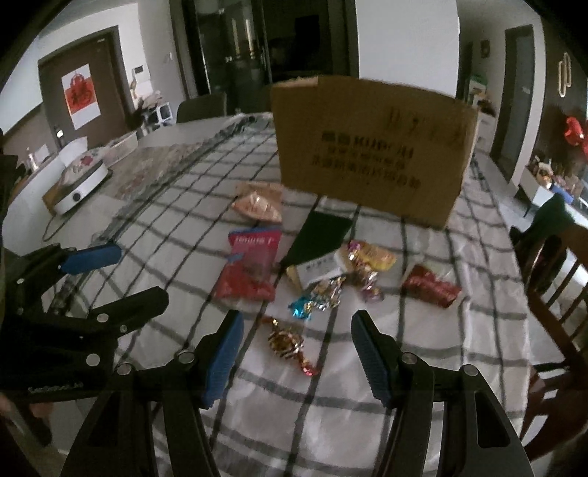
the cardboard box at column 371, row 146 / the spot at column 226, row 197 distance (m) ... 0.22
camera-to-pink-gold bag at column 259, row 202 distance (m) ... 0.26
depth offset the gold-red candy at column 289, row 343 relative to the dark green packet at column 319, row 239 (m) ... -0.08
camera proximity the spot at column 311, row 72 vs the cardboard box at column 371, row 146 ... cardboard box at column 371, row 146
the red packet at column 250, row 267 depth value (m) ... 0.21
